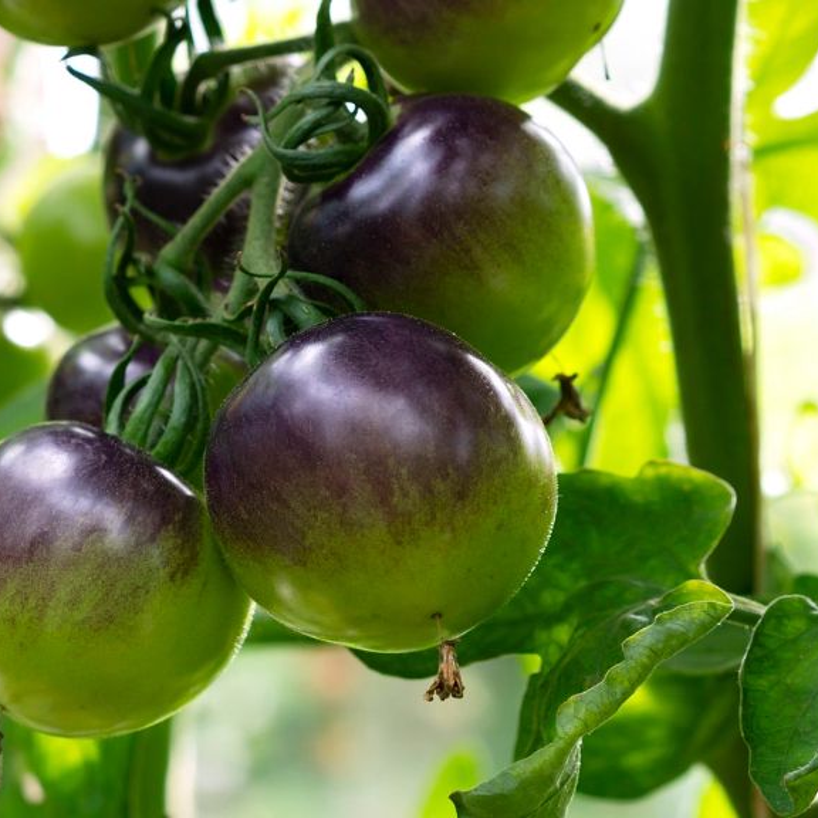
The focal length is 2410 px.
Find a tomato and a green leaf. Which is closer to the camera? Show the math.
Tomato: pixel (379, 484), depth ≈ 34.7 cm
Green leaf: pixel (598, 563), depth ≈ 39.6 cm
Compare the depths: 34.7 < 39.6
Closer to the camera: tomato
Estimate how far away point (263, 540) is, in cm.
35.3
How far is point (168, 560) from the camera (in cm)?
36.1
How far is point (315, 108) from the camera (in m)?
0.378
